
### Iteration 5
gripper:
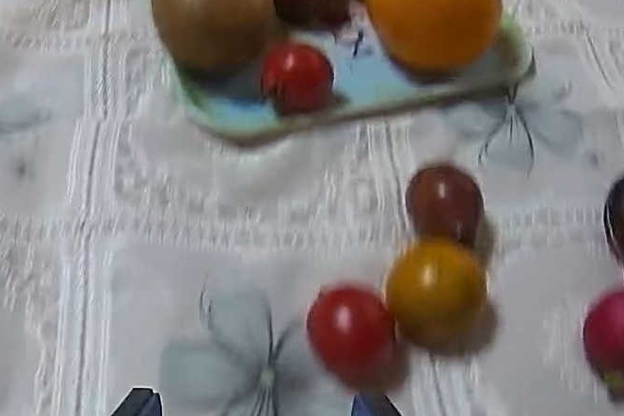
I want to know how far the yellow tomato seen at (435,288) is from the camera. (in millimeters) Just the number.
250

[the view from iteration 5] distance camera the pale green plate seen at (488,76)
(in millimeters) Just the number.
343


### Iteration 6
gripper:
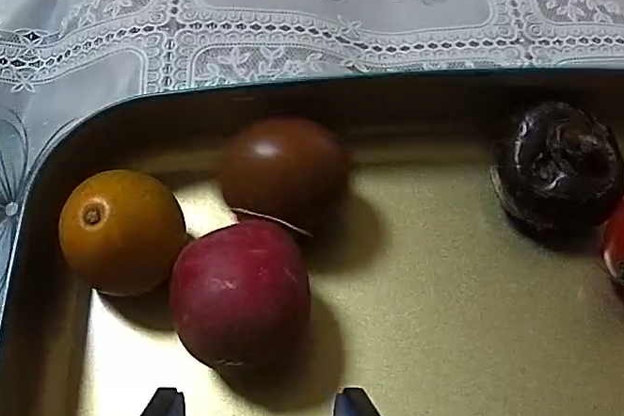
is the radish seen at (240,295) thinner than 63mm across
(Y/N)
Y

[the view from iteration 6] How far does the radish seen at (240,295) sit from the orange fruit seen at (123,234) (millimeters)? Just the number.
40

